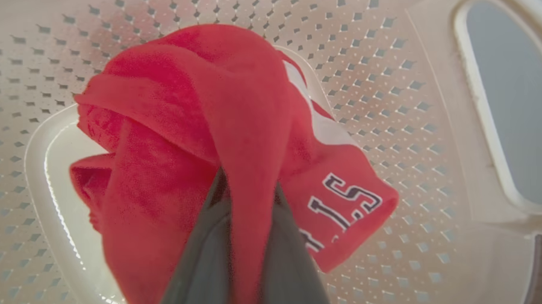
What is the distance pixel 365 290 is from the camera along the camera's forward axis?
20.5 centimetres

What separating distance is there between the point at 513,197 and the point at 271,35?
18.1 cm

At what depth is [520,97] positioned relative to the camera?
1.033ft

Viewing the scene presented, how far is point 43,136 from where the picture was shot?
21.9cm

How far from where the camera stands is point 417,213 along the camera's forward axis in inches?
8.15

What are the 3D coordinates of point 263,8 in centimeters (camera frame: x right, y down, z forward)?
(-0.5, -9.4, 19.3)

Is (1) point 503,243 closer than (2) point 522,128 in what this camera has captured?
Yes

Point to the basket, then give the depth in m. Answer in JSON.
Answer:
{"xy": [410, 50], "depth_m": 0.175}

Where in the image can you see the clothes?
(170, 115)

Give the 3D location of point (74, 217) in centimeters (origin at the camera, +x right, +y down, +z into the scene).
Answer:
(-16.1, 5.4, 23.4)

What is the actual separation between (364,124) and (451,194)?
0.264ft

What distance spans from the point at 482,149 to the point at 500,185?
1.9cm

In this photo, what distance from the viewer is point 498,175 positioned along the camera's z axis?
6.02 inches

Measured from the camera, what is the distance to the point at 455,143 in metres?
0.171

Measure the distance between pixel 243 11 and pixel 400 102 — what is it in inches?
4.64

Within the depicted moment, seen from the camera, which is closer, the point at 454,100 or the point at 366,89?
the point at 454,100

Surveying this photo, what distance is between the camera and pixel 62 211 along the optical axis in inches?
9.03

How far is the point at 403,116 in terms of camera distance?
20.1 cm
